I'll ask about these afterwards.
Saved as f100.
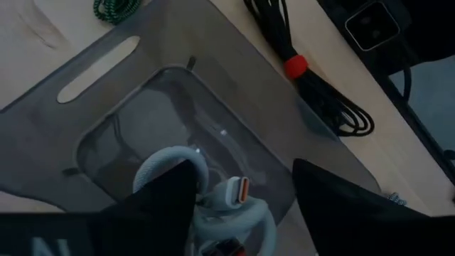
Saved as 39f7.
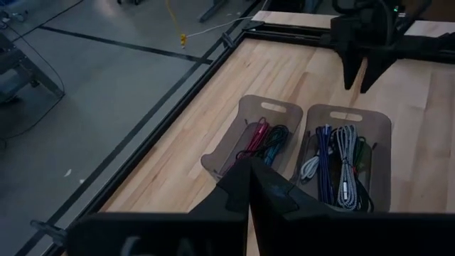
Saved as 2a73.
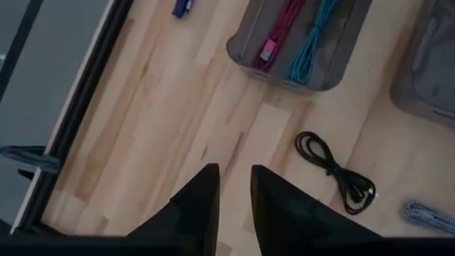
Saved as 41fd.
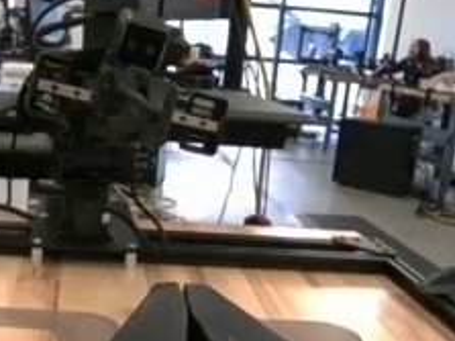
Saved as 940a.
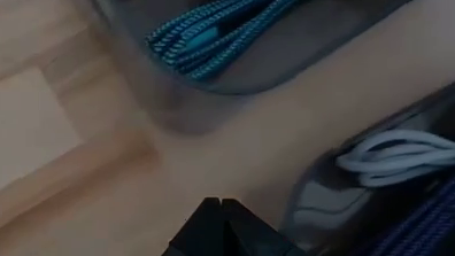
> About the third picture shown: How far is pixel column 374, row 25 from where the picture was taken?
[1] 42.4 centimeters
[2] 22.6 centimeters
1
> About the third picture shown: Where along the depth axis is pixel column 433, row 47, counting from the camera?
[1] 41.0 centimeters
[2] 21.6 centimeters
1
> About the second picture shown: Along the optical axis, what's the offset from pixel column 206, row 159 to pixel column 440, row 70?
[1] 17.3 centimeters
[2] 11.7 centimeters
2
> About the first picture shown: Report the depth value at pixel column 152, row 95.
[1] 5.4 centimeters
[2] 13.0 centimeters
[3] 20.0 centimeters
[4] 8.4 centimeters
3
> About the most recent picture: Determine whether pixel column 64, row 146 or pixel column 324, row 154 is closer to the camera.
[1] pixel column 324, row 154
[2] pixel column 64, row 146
2
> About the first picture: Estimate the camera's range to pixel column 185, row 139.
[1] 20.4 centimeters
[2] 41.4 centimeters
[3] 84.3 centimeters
1
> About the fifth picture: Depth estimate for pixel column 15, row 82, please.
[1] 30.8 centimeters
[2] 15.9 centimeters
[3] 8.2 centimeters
2
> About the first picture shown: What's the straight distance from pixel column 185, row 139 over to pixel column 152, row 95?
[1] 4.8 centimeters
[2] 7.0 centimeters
1
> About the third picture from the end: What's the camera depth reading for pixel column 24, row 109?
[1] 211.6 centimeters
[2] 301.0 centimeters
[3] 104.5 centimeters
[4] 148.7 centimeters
4
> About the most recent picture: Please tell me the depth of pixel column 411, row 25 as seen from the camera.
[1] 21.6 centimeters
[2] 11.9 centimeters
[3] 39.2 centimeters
1
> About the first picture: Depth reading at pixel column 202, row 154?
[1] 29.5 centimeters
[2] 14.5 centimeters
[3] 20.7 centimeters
3
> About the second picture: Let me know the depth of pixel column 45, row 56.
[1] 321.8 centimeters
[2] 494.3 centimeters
1
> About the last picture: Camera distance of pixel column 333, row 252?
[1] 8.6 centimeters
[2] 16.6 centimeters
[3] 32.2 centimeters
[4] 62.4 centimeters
2
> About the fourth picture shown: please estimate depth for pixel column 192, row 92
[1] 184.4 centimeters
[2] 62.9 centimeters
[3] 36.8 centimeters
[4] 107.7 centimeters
2
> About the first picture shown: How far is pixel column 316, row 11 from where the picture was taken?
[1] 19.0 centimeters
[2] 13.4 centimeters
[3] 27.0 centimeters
3
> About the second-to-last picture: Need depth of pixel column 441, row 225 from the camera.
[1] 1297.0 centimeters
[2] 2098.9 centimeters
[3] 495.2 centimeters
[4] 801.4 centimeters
3
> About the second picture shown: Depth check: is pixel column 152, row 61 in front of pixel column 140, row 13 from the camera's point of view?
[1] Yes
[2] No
1
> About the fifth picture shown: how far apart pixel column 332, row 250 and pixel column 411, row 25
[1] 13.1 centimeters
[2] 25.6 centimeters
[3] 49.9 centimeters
1
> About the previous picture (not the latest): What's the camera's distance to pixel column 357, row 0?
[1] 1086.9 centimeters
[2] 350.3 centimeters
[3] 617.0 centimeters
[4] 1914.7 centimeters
3
